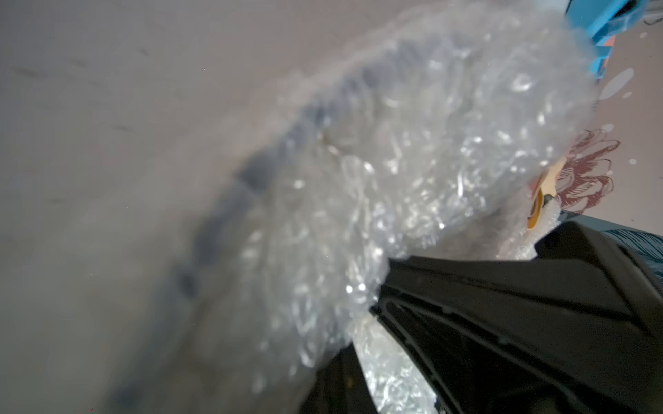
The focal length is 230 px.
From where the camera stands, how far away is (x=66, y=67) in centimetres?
3.9

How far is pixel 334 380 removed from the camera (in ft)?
0.220

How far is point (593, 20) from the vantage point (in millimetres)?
191

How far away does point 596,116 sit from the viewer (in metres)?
0.554

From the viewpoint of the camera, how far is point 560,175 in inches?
23.44

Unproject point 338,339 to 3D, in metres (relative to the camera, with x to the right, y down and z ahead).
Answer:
(0.003, 0.043, 0.079)

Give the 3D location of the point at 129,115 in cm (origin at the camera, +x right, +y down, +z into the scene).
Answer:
(-3.9, -1.6, 4.5)

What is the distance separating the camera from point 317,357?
2.80 inches

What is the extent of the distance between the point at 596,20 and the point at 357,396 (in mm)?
310

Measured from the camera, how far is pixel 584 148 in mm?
566

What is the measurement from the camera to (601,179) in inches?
21.42

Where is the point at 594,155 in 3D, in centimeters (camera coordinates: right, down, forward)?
(63.0, -10.7, 55.4)

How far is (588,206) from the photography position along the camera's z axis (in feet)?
1.827
